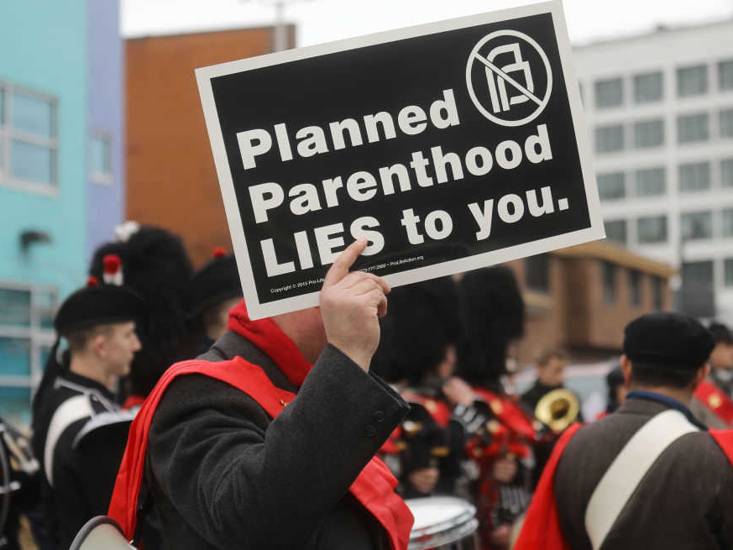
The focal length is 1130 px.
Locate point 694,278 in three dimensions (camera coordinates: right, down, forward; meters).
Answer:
(19.44, 0.20, 66.51)

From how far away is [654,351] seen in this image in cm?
387

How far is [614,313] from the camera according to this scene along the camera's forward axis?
4594 centimetres

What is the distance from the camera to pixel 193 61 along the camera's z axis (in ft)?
96.8

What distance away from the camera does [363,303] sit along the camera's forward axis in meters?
1.95

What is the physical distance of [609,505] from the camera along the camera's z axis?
361 centimetres

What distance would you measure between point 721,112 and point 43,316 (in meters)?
56.2

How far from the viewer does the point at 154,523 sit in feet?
9.36

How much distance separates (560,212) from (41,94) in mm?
16490

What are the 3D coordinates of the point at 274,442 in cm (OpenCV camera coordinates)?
(-15, 28, 187)

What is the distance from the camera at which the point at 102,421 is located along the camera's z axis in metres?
3.82

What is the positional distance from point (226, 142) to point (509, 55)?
59cm

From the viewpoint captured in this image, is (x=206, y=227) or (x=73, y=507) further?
(x=206, y=227)

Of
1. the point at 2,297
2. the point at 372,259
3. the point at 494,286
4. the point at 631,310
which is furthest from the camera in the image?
the point at 631,310

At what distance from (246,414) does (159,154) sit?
28.4m

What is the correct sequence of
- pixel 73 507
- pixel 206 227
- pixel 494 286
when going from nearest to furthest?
1. pixel 73 507
2. pixel 494 286
3. pixel 206 227

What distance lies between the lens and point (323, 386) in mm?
1907

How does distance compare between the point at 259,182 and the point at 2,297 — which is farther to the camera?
the point at 2,297

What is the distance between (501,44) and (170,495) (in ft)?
3.53

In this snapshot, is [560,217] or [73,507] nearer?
[560,217]

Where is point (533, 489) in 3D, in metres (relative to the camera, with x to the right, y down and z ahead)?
(1.14, 1.46, 7.65)

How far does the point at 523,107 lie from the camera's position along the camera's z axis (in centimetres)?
225

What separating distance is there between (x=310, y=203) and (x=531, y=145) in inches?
18.5
